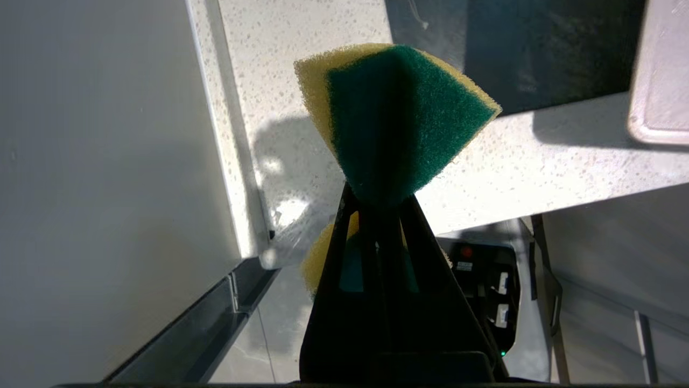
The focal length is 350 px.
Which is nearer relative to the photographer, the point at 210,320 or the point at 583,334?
the point at 210,320

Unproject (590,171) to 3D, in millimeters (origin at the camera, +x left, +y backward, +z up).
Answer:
(-241, -339, 26)

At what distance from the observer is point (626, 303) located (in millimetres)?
802

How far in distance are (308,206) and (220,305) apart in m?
0.138

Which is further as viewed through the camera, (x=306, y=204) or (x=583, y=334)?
(x=583, y=334)

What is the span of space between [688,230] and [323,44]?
73.4 centimetres

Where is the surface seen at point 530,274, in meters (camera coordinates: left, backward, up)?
(-0.530, -0.989, -0.217)

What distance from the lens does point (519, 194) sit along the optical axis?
340 mm

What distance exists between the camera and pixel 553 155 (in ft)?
1.110

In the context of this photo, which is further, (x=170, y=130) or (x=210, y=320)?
(x=210, y=320)

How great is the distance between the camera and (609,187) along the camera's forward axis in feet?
1.115

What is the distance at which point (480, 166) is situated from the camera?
0.339 metres

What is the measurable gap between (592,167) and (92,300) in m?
0.404

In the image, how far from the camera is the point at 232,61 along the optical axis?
1.102 ft

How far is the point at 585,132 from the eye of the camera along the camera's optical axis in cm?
33.7

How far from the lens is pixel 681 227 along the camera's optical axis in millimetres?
633

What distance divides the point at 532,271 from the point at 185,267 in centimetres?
102.0

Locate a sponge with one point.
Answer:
(392, 118)
